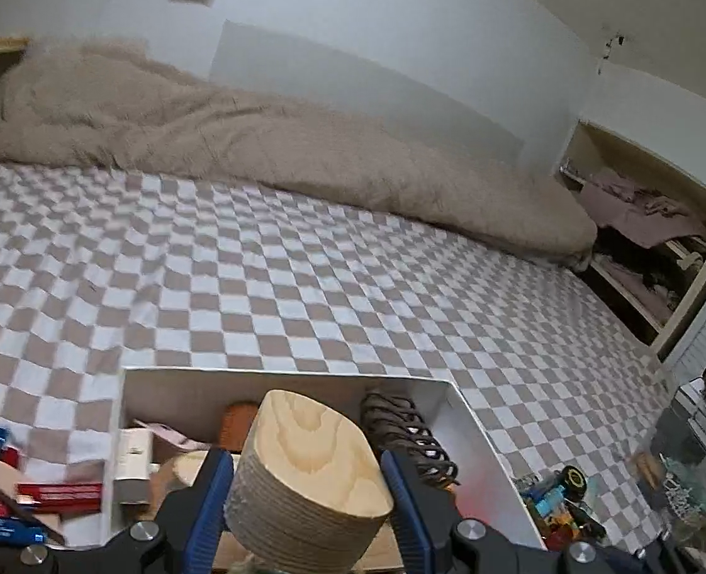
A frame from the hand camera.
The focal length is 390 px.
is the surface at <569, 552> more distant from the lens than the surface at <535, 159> no
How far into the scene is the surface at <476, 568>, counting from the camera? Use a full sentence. The surface at <476, 568> sits 57 mm from the camera.
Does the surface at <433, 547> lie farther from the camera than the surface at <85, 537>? no
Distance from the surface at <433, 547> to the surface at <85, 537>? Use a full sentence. In the real scene, the surface at <85, 537> and the surface at <433, 547> are separated by 270 mm, point to point.
